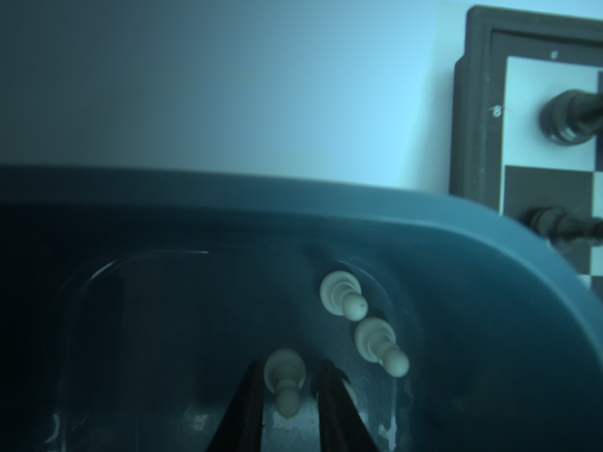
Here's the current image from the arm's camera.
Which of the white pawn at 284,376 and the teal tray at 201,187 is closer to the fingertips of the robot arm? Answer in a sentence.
The white pawn, it's closer.
